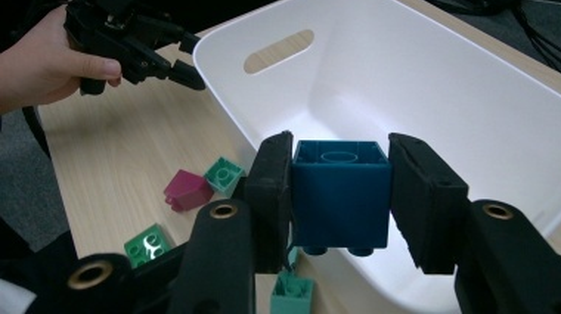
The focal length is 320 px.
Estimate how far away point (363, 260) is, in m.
0.29
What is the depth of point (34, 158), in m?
1.14
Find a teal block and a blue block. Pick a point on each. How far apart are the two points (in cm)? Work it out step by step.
Teal block: at (148, 245), depth ≈ 28.8 cm
Blue block: at (340, 168), depth ≈ 9.1 cm
Difference in the image plane ≈ 18.0 cm
Depth difference = 28.8 - 9.1 = 19.7 cm
Distance = √(difference in the image plane² + depth difference²) = √(18.0² + 19.7²) = 26.7 cm
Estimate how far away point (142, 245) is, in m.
0.29
